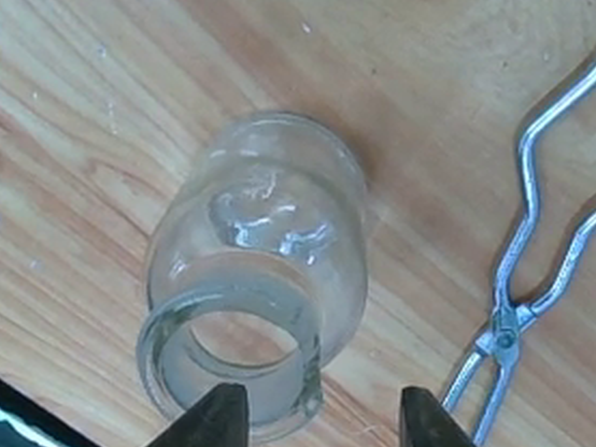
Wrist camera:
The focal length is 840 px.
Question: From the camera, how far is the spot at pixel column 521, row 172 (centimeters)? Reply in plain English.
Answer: The spot at pixel column 521, row 172 is at a depth of 20.9 centimetres.

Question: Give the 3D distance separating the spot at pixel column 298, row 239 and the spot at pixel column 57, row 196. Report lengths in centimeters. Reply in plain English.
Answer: Between the spot at pixel column 298, row 239 and the spot at pixel column 57, row 196, the distance is 8.6 centimetres.

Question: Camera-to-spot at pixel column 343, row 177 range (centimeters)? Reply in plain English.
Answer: Seen from the camera, the spot at pixel column 343, row 177 lies at a depth of 20.1 centimetres.

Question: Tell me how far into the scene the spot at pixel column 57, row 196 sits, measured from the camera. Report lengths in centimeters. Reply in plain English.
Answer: The photo places the spot at pixel column 57, row 196 at a depth of 22.4 centimetres.

